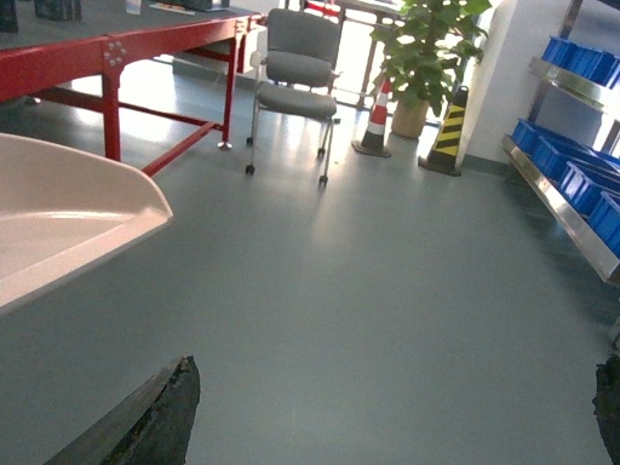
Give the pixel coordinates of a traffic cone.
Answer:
(377,114)

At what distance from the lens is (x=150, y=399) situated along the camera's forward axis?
8.4 cm

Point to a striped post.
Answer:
(448, 132)

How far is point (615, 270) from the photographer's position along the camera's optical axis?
6.374 feet

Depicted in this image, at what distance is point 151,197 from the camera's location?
13.16 inches

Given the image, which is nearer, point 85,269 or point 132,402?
point 132,402

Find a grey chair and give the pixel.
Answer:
(298,65)

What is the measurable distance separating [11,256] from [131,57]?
170.9 cm

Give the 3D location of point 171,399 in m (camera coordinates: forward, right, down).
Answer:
(0.085, -0.024, 0.029)

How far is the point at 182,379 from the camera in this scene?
0.091 m

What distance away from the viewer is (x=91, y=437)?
76 millimetres

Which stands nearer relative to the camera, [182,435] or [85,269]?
[182,435]

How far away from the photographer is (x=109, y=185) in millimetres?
333

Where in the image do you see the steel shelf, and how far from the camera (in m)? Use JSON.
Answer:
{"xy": [583, 223], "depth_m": 2.302}

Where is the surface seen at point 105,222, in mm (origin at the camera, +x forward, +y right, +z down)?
(327, -132, -6)

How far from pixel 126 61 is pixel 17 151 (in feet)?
5.325

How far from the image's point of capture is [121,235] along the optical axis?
0.982 feet

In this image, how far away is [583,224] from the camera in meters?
2.299

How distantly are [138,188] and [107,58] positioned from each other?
155.7 centimetres

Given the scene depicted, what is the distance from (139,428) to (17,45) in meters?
1.503

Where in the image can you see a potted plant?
(432,35)
